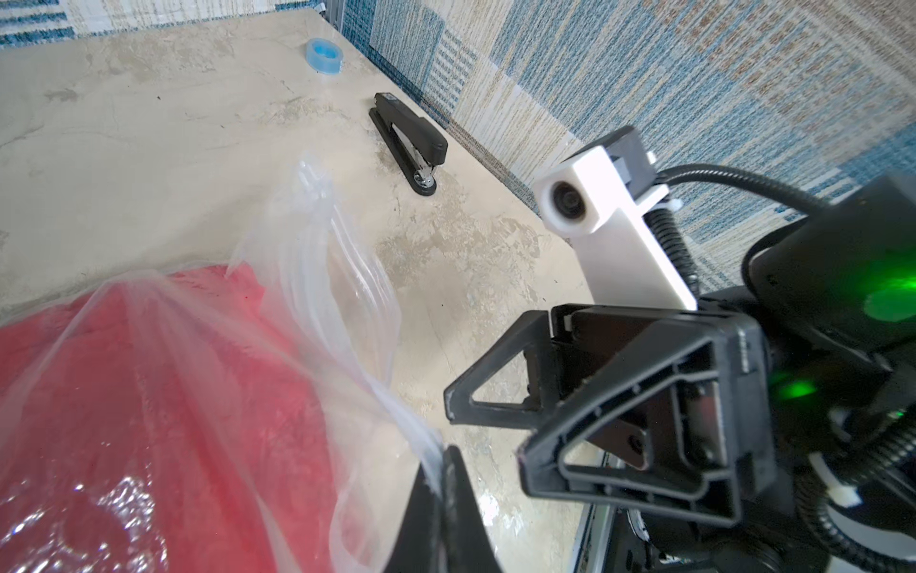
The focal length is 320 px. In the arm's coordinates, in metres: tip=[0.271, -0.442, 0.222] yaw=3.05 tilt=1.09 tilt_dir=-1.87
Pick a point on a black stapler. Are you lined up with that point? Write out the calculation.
Black stapler: pixel (418, 146)
Where the gripper would land, going straight down: (350, 487)
Gap right in the picture ≈ 0.026 m
Gap up in the picture ≈ 0.356 m
Picture right, in the arm's axes = (cos(yaw), sin(yaw)) = (cos(3.05), sin(3.05)) = (-0.996, 0.091)
Picture up, in the arm's axes = (-sin(yaw), cos(yaw)) = (-0.091, -0.996)
Move = gap right × picture right + gap up × picture up = 0.026 × (-0.996, 0.091) + 0.356 × (-0.091, -0.996) = (-0.058, -0.352) m
New position = tip + move = (0.271, -0.442) + (-0.058, -0.352) = (0.213, -0.794) m
Length of the move = √((-0.058)² + (-0.352)²) = 0.357 m
Lined up (within 0.02 m)? 0.357 ≥ 0.02, so no
